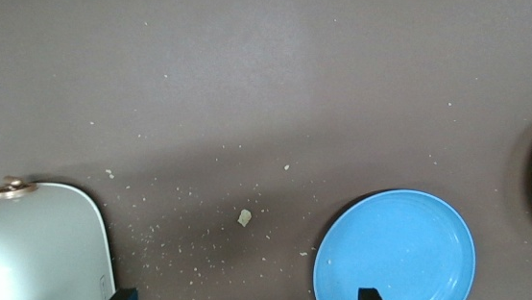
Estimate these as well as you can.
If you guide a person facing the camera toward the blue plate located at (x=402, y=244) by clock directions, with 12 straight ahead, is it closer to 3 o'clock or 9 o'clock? 9 o'clock
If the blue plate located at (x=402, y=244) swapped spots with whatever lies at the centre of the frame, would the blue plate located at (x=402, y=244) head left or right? left
